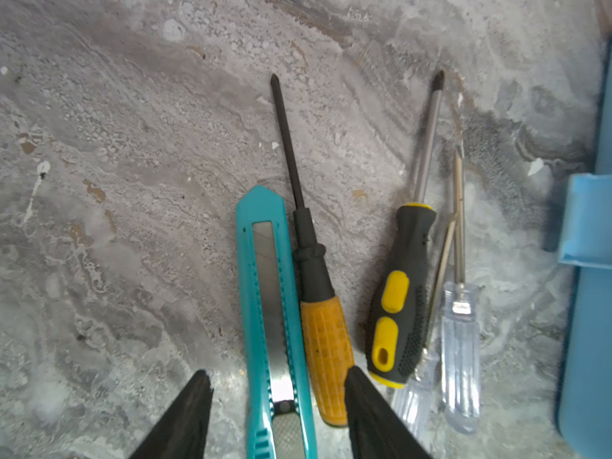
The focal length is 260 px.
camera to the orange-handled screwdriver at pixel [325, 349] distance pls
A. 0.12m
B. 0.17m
A
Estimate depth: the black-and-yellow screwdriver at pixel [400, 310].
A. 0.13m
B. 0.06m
A
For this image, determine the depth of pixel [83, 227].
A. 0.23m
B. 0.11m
B
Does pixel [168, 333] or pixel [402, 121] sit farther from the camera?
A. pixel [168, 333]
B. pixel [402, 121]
B
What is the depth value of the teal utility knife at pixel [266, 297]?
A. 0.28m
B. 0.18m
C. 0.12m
C
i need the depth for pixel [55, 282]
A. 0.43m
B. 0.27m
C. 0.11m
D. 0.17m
C
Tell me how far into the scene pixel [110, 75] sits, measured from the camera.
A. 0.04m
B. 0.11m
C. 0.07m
B
